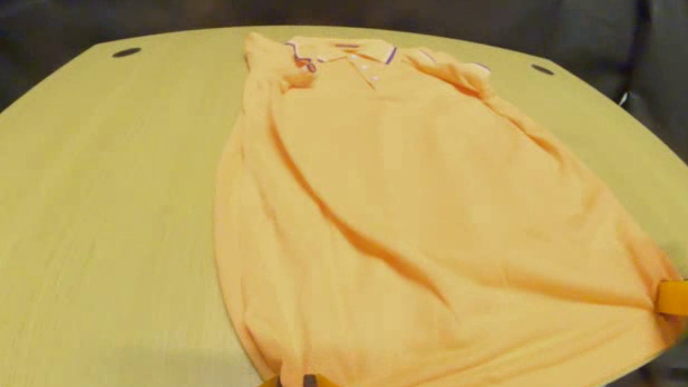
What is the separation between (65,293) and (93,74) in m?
0.508

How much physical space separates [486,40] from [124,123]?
0.877 metres

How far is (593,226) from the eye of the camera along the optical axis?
26.4 cm

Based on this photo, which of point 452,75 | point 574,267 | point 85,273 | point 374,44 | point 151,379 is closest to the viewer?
point 151,379

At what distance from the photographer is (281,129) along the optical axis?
0.325 m

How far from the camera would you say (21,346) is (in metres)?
0.127

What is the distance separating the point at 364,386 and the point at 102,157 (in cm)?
31.2

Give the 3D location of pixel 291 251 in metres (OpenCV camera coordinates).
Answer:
(-0.032, 0.041, 0.217)

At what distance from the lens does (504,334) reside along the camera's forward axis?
7.02 inches

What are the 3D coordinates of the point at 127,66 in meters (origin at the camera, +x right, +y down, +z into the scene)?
(-0.361, -0.262, 0.499)

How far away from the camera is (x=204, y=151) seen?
30.1 centimetres

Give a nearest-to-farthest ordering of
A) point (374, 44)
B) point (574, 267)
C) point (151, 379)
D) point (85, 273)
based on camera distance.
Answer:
point (151, 379) → point (85, 273) → point (574, 267) → point (374, 44)

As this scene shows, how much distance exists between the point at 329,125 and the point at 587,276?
0.907 feet

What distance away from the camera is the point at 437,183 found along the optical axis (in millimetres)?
289

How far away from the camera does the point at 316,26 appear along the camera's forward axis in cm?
72.8

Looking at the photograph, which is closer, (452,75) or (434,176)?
(434,176)

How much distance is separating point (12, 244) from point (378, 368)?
0.925ft

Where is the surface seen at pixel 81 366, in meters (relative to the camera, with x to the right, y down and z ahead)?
(-0.139, 0.105, 0.132)

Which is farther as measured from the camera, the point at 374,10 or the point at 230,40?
the point at 374,10

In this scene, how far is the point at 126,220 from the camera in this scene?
22.4cm

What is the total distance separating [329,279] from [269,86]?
0.968ft

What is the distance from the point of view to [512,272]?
21.5 cm

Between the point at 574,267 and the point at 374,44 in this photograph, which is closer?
the point at 574,267
